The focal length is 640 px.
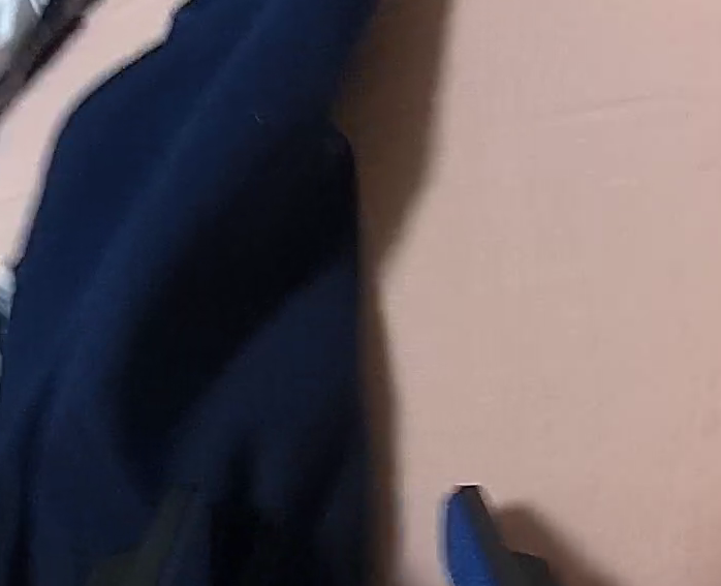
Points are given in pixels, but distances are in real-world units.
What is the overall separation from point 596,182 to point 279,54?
96 millimetres

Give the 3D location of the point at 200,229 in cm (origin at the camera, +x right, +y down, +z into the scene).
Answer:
(-4.1, -1.7, 16.3)

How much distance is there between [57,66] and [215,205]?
303 millimetres

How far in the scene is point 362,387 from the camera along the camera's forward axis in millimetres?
181

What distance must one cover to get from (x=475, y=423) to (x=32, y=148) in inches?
12.85

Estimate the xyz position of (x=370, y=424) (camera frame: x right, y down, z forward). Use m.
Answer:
(0.003, 0.036, 0.176)

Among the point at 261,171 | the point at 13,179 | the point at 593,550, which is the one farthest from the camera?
the point at 13,179

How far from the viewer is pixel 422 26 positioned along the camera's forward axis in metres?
0.219

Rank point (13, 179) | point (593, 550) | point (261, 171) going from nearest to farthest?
point (593, 550) < point (261, 171) < point (13, 179)

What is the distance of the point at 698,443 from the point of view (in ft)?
0.429

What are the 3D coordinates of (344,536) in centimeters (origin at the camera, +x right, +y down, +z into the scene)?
(-0.3, 6.0, 15.2)

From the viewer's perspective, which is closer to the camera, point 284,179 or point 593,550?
point 593,550

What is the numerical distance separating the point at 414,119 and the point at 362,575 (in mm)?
139

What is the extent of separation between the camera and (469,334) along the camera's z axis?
17.0 centimetres

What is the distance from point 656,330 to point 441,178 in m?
0.079

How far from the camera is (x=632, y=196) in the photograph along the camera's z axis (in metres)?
0.159

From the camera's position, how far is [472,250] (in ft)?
0.584

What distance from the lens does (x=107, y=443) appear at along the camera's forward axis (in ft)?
0.512

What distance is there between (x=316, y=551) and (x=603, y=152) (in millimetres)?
129

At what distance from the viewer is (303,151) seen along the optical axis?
0.176 meters

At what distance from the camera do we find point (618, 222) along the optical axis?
15.9 centimetres

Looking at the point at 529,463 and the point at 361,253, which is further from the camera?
the point at 361,253
